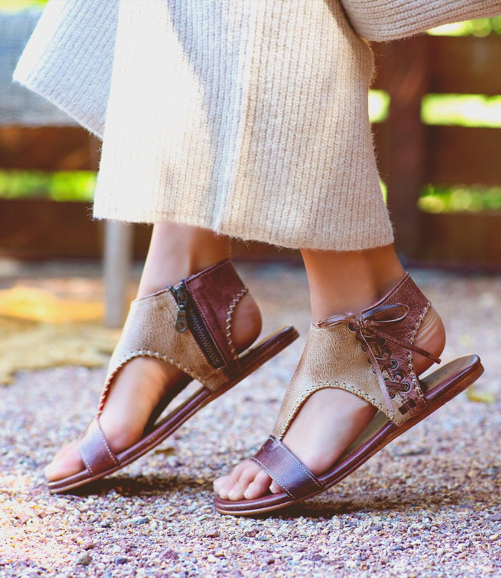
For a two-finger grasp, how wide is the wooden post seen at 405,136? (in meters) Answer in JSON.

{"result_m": 0.090}

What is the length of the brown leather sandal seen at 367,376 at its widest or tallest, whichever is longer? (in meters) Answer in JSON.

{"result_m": 0.246}

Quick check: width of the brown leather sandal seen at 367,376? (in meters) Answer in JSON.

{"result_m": 0.113}

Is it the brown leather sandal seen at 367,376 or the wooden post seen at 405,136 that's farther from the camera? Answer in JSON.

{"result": "wooden post"}

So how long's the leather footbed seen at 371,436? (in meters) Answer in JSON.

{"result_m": 0.255}

